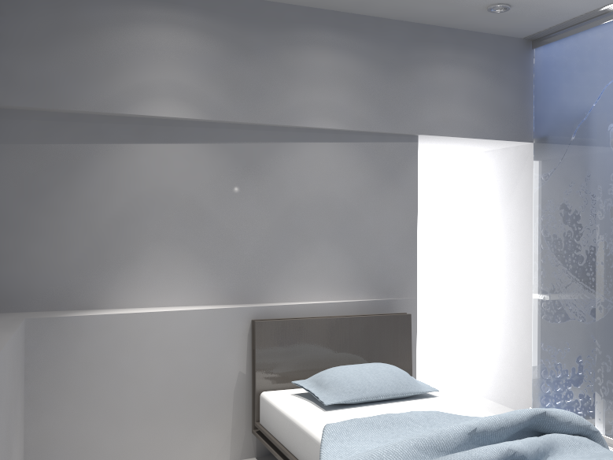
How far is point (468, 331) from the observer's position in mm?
5821

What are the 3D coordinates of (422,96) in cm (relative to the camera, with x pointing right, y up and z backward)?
(79, 90, -467)

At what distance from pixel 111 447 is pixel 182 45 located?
2.27 m

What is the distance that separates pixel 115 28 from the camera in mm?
3935

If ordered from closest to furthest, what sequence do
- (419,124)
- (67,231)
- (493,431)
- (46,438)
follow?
(493,431)
(46,438)
(67,231)
(419,124)

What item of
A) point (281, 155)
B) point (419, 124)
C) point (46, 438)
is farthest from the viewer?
point (419, 124)

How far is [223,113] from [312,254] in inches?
40.9

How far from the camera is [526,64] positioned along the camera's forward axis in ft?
16.4

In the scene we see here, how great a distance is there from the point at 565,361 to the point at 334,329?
166 centimetres

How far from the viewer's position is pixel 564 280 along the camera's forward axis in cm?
467

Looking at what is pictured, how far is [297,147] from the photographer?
4.40 metres

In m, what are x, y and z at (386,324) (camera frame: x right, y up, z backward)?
(0.51, -0.60, -4.38)

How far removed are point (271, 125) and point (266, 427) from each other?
70.7 inches

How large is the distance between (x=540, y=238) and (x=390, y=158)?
4.15 feet

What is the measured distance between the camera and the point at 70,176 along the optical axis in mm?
3950

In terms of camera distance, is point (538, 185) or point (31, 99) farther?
point (538, 185)

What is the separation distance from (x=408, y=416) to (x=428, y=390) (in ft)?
2.30

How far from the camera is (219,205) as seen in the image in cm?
424

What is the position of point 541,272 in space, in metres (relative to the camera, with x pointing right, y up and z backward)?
(1.68, -0.30, -4.90)

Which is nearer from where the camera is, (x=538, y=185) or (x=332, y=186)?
(x=332, y=186)

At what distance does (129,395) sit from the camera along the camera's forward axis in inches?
152

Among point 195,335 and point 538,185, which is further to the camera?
point 538,185

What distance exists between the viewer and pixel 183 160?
13.7ft
